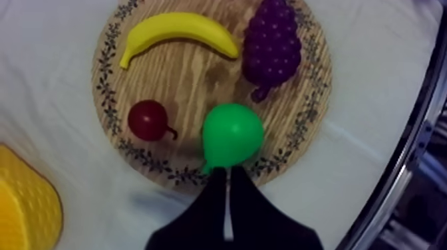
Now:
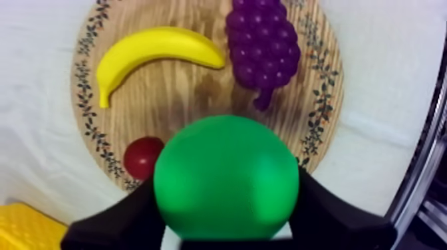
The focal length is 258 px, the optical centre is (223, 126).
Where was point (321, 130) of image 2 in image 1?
[305, 129]
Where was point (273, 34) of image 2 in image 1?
[284, 39]
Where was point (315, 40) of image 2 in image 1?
[314, 56]
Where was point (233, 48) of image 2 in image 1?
[249, 43]
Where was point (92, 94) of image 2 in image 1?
[114, 54]
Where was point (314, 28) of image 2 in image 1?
[315, 47]
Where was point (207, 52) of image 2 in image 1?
[227, 42]
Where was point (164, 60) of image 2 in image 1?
[188, 42]
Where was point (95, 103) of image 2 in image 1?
[115, 62]
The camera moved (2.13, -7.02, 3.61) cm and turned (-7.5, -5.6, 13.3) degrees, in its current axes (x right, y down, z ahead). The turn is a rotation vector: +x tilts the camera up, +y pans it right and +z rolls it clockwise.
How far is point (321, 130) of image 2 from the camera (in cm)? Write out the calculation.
Same point in image 1: (305, 129)
Lens distortion: too large to triangulate
Depth ≈ 27.7 cm
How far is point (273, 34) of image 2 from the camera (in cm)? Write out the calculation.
Same point in image 1: (284, 39)
Lens distortion: too large to triangulate
Depth ≈ 22.7 cm
